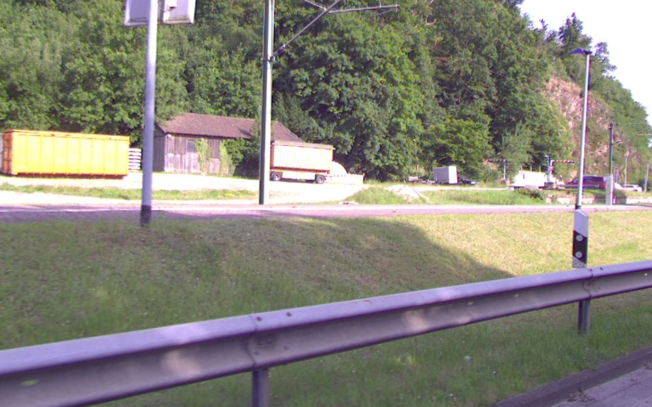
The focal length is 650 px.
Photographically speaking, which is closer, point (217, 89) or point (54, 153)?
point (54, 153)

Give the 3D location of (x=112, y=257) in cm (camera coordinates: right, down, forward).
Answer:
(-207, 50, 619)

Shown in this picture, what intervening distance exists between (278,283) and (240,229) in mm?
1330

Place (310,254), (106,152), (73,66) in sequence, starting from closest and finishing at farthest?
(310,254)
(106,152)
(73,66)

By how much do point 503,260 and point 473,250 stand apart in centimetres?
59

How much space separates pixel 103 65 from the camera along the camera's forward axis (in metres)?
65.4

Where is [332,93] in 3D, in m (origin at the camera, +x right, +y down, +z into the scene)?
(0.63, -12.11, 74.18)

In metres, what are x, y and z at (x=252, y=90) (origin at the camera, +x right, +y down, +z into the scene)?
(-8.54, -12.62, 74.64)

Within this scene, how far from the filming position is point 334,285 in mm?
7507

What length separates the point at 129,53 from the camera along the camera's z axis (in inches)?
2400

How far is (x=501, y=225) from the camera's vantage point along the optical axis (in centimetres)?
1294

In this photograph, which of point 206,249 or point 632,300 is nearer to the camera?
point 206,249

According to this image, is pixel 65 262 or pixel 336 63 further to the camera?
pixel 336 63

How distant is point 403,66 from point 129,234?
7578 centimetres

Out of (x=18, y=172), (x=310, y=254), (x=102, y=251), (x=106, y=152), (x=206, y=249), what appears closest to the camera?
(x=102, y=251)

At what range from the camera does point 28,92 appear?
5930 centimetres

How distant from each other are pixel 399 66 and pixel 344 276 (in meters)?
74.8

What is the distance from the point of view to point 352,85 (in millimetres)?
76377

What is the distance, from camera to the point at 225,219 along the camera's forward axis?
27.5 ft

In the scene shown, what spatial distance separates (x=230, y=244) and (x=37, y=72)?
197 ft

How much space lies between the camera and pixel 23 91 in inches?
2396

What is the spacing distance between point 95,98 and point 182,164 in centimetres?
1025

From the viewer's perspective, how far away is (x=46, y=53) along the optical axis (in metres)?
60.0
